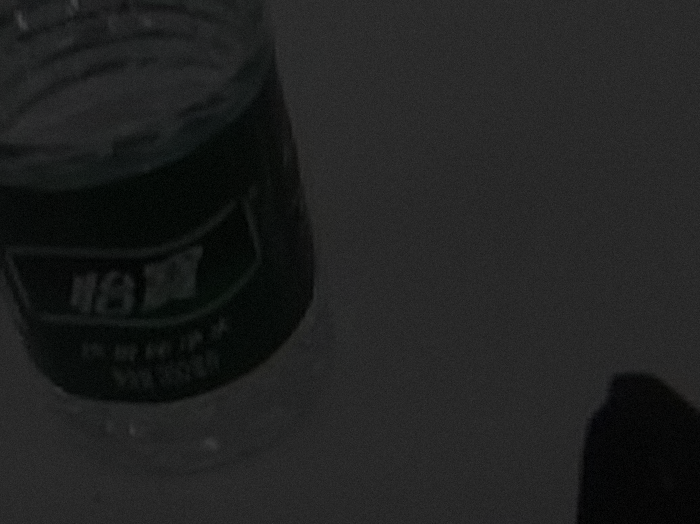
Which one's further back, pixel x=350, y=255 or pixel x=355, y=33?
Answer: Pixel x=355, y=33
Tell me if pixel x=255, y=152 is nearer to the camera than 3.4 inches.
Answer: No
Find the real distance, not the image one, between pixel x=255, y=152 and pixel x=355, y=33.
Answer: 6.1 inches
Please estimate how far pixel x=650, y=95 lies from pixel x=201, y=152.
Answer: 6.3 inches
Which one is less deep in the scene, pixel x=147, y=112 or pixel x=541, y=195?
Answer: Pixel x=147, y=112
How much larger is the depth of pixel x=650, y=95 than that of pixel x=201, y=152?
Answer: 5.0 inches
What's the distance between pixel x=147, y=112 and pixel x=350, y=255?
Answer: 4.3 inches
